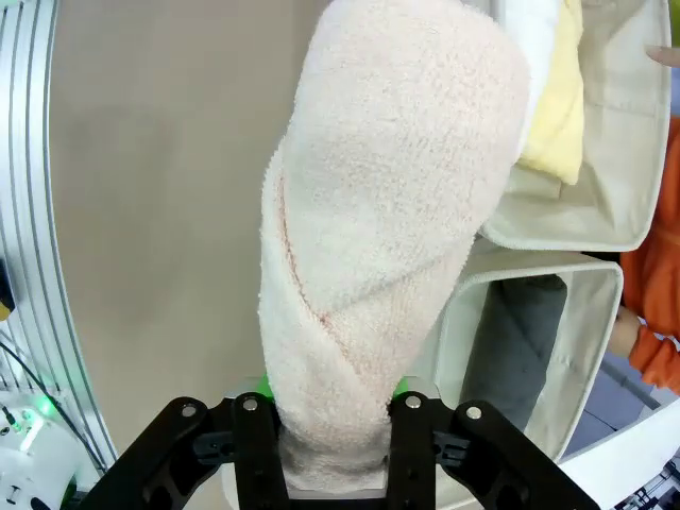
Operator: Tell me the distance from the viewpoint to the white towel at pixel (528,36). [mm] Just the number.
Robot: 228
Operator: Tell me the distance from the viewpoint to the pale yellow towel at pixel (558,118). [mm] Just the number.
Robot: 299
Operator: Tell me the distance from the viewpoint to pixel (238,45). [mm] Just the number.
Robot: 278
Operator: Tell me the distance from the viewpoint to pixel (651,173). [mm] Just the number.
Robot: 277
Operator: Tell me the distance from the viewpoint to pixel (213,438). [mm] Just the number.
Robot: 99
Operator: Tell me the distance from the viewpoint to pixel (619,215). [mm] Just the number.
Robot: 315
